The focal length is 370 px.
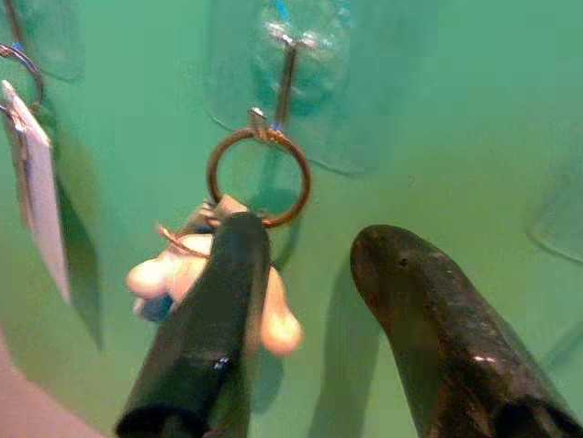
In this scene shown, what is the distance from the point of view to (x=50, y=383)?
0.783 ft

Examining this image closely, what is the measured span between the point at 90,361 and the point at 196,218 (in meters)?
0.137

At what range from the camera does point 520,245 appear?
9.2 centimetres

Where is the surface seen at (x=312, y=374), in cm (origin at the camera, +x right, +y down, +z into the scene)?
(0.8, 5.7, 13.6)

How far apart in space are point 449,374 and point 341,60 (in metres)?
0.072

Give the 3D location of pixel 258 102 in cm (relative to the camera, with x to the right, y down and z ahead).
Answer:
(-0.9, -3.3, 10.3)

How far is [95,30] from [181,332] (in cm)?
10.5

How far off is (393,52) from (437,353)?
6.6 cm

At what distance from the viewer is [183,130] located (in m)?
0.117

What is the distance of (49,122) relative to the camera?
138 millimetres

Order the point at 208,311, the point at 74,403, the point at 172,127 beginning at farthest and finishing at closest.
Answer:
1. the point at 74,403
2. the point at 172,127
3. the point at 208,311

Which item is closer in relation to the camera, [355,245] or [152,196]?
[355,245]

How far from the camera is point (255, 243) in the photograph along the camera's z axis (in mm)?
90

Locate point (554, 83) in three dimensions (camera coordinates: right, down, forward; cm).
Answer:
(5.5, -2.9, 7.7)

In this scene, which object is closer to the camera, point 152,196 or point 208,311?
point 208,311

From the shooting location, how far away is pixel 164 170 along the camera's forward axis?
0.412 feet

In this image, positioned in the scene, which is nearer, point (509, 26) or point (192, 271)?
point (509, 26)

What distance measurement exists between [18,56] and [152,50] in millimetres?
57

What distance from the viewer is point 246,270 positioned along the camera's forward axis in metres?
0.073

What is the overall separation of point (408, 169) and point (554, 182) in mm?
32

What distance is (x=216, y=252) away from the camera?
82mm

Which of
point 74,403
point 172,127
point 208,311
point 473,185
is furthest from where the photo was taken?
point 74,403

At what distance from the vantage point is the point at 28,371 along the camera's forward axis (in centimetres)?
24.4
